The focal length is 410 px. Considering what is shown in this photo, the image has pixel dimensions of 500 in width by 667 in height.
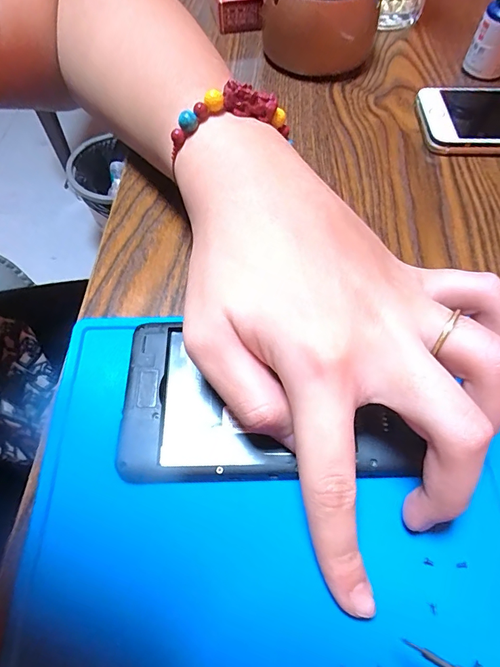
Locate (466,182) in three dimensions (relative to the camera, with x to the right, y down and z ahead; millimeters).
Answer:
(136, -95, 258)

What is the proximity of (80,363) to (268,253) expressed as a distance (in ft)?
0.363

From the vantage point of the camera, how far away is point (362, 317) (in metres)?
0.143

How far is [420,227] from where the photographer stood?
245 mm

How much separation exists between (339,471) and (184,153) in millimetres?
145

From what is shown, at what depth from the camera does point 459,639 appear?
0.459 ft

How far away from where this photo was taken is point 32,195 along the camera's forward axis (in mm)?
1385

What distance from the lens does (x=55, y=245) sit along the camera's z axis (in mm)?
1376

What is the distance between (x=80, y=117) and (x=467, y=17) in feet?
3.510

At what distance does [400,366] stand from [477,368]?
1.00 inches

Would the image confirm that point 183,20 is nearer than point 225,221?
No

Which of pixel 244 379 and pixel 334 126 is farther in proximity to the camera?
pixel 334 126

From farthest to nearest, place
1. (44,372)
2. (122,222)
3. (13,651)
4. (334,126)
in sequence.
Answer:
(44,372), (334,126), (122,222), (13,651)

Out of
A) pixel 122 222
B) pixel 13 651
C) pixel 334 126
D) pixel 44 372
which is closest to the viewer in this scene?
pixel 13 651

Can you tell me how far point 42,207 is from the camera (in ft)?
4.534

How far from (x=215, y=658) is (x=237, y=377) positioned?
0.099 meters

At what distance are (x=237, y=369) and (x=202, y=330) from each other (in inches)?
0.77

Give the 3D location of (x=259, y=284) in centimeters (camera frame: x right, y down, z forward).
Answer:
(0.3, -1.8, 14.5)

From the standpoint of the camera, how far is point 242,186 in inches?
6.36

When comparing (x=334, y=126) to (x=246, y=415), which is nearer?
(x=246, y=415)

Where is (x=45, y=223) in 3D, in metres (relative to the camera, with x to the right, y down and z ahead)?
(-0.695, -0.371, 1.379)

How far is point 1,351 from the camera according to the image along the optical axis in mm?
411

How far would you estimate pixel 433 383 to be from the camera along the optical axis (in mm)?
132
